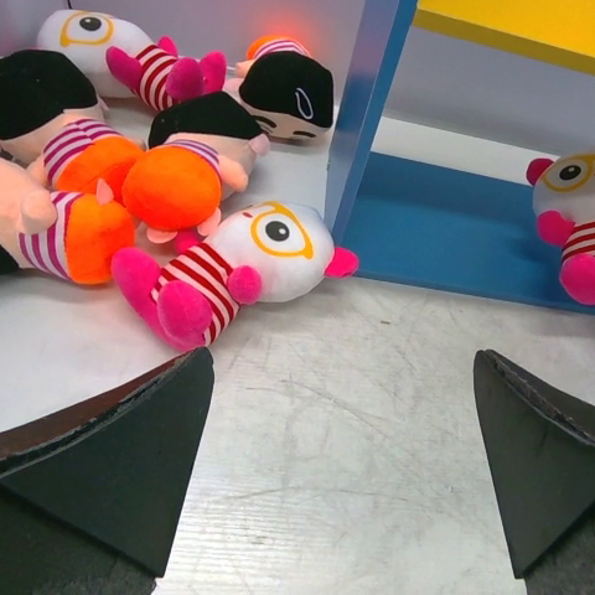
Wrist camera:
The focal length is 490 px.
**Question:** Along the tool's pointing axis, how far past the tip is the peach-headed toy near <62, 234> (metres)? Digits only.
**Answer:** 0.195

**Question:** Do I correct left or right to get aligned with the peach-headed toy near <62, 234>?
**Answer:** left

